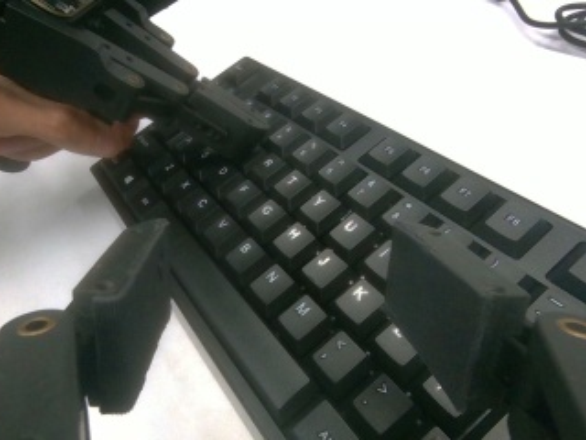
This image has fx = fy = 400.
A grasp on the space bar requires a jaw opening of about 0.016 m.
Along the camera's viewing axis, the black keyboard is 0.181 m out.
